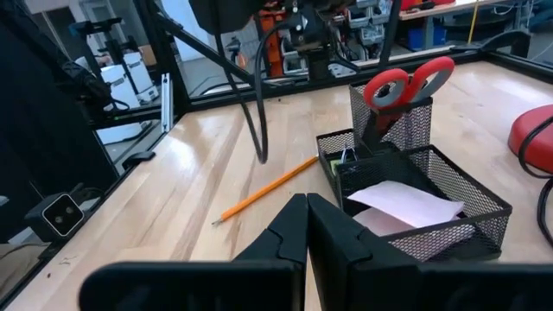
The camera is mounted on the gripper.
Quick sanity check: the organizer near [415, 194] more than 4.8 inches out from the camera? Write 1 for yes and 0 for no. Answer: 1
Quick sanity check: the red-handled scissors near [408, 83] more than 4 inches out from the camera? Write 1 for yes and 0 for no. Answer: 1
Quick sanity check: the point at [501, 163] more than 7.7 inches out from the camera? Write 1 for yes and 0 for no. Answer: 1
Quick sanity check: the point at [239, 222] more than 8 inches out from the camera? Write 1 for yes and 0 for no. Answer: 1
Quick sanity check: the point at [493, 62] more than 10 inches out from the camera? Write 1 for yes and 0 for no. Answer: 1
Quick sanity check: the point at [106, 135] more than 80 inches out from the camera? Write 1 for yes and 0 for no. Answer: 1
